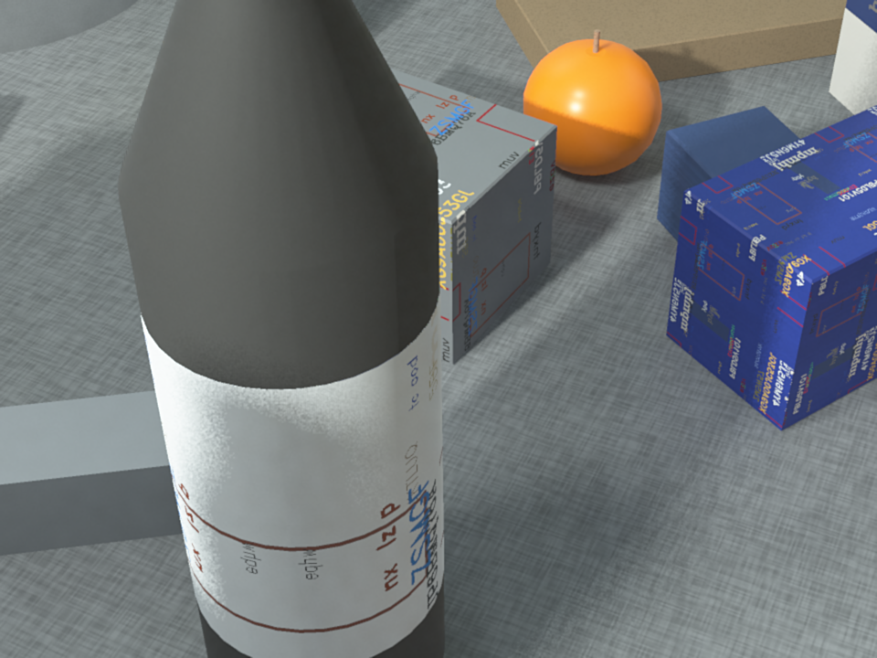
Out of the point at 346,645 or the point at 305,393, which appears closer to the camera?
the point at 305,393

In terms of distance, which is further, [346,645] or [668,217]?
[668,217]

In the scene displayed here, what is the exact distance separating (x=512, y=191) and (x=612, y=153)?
3.72 inches

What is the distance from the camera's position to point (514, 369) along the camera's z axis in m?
0.565

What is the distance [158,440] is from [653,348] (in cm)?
20.0

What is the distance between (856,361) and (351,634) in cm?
23.6

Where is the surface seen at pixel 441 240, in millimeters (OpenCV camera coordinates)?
(1, -32, 529)

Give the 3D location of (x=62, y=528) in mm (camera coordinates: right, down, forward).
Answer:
(-128, 68, 493)

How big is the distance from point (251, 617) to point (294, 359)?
0.333ft

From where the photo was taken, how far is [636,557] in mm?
494

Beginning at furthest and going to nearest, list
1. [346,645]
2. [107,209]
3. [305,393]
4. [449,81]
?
[449,81] > [107,209] > [346,645] > [305,393]

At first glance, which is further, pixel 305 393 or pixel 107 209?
pixel 107 209

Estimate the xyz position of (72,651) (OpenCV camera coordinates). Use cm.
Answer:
(-11.8, 10.4, 46.8)

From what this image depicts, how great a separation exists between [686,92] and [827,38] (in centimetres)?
8.1

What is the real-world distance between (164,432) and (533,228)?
9.39 inches

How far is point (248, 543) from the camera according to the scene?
0.381 m

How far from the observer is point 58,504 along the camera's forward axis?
0.485 metres

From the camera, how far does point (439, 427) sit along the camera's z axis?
0.394m

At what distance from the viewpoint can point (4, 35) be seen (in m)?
0.741

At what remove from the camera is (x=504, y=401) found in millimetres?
552

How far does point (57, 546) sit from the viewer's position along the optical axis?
0.499 meters

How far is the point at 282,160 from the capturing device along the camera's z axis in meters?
0.310

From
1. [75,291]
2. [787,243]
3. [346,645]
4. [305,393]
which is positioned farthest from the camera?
[75,291]
